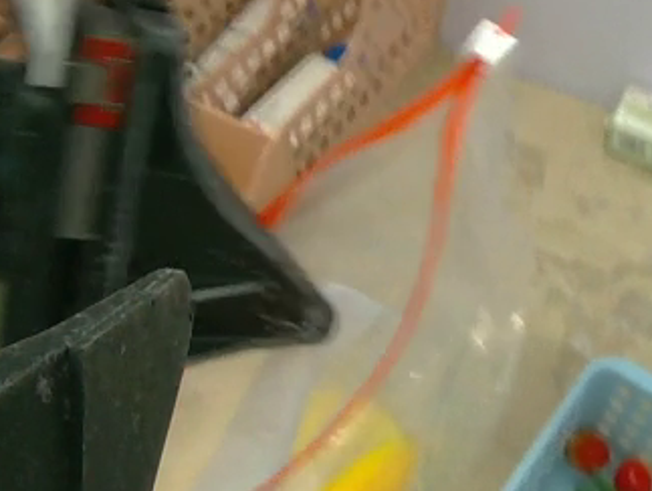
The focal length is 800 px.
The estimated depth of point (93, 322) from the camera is 12.1 cm.
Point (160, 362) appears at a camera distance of 13.8 cm.
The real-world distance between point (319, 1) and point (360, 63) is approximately 10.2 cm.
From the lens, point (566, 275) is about 58.6 cm away.
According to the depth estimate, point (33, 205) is 18.3 cm from the camera.
